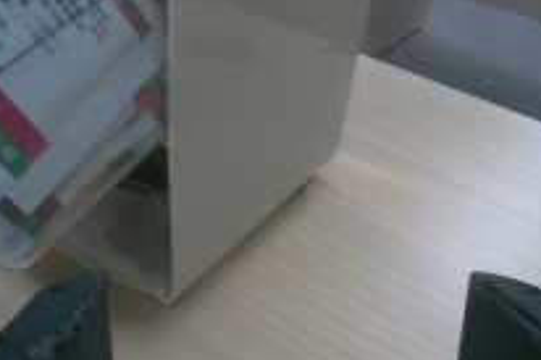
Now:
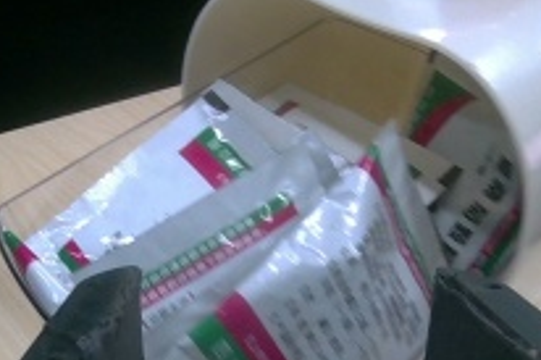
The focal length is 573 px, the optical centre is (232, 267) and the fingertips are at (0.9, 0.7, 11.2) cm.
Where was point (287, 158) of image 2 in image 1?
out of view
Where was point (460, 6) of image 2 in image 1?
out of view
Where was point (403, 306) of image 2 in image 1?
out of view
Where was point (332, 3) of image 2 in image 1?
out of view
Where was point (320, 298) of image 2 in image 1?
out of view
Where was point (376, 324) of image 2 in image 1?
[41, 3]
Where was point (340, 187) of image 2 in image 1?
out of view
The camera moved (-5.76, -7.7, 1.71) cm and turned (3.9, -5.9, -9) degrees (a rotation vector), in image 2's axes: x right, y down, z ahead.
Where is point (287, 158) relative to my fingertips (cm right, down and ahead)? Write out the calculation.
In image 1: out of view, so can't triangulate
Depth ≈ 15.0 cm
Right of the camera = (x − centre x) × depth / focal length = (287 − 232) × 15.0 / 573 = 1.4 cm
Down from the camera = (y − centre y) × depth / focal length = (158 − 267) × 15.0 / 573 = -2.9 cm
From the fingertips = (right, down, depth) − fingertips = (1.4, -2.9, 15.0) − (0.9, 0.7, 11.2) = (0.5, -3.6, 3.8) cm
Would closing now pinch that exact spot? no
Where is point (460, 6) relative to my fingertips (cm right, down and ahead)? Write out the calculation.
In image 1: out of view, so can't triangulate
Depth ≈ 15.3 cm
Right of the camera = (x − centre x) × depth / focal length = (460 − 232) × 15.3 / 573 = 6.1 cm
Down from the camera = (y − centre y) × depth / focal length = (6 − 267) × 15.3 / 573 = -7.0 cm
From the fingertips = (right, down, depth) − fingertips = (6.1, -7.0, 15.3) − (0.9, 0.7, 11.2) = (5.2, -7.7, 4.1) cm
Would closing now pinch that exact spot? no
